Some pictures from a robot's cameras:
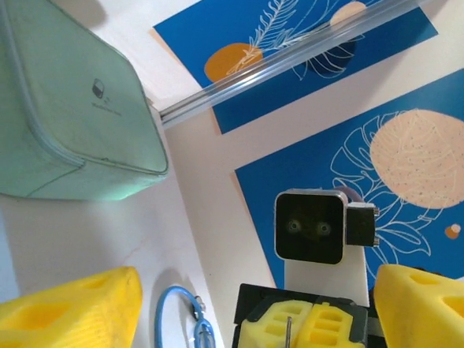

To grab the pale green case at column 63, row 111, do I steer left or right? Left.
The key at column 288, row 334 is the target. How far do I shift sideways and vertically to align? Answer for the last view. Right: 0.012 m, down: 0.039 m.
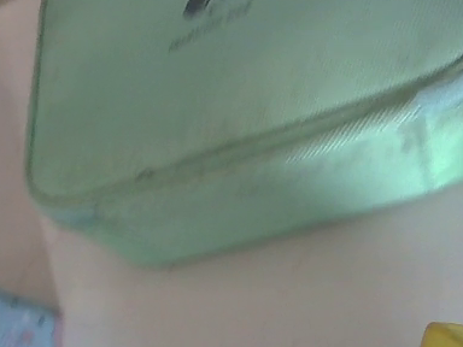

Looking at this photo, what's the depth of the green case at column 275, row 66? 0.221 m.
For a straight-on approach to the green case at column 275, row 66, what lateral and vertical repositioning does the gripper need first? Right: 0.043 m, up: 0.018 m.
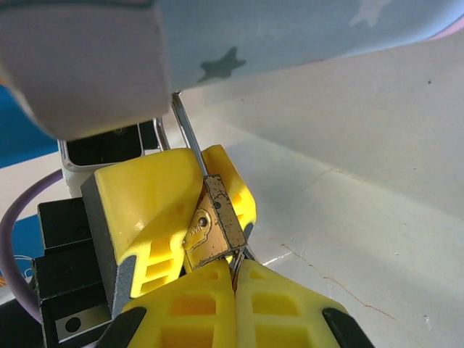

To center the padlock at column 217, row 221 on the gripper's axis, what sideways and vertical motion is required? Left: 0.005 m, up: 0.020 m.
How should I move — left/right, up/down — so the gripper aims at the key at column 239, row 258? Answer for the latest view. Right: 0.001 m, up: 0.009 m.
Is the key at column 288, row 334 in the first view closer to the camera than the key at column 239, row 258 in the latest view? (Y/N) N.
